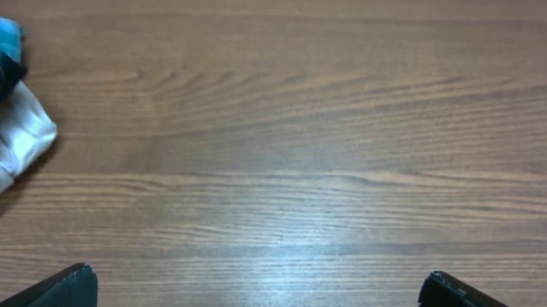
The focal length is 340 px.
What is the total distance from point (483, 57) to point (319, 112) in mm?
232

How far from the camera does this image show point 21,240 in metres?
0.281

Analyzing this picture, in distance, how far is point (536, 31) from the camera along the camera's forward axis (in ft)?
1.528

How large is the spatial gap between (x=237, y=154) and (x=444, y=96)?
0.814 ft

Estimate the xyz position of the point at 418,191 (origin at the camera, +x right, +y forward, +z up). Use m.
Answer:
(0.143, 0.343, -0.038)

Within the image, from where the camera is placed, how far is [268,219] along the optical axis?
1.027 feet

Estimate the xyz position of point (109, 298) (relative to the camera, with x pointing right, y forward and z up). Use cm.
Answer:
(-13.3, 26.9, -11.8)

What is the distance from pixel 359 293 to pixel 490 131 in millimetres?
238

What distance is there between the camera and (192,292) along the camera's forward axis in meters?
0.278

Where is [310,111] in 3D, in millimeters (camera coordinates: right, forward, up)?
(40, 371, 45)

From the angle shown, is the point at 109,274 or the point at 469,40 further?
the point at 469,40

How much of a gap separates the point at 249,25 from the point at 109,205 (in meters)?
0.260

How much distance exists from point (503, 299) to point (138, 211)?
333 millimetres

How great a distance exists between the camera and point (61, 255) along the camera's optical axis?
279 mm

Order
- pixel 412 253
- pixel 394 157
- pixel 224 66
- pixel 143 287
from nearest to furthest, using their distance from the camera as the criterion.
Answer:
1. pixel 143 287
2. pixel 412 253
3. pixel 394 157
4. pixel 224 66

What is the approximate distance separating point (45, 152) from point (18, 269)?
0.108 metres

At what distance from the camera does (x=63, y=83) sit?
0.354m

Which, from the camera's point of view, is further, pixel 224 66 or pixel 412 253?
pixel 224 66

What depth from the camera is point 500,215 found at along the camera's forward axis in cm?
34.0

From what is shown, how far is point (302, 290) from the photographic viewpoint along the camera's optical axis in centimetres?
28.8

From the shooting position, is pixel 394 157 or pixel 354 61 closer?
pixel 394 157

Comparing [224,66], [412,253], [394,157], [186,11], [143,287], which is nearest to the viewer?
[143,287]

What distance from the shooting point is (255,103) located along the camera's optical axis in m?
0.368
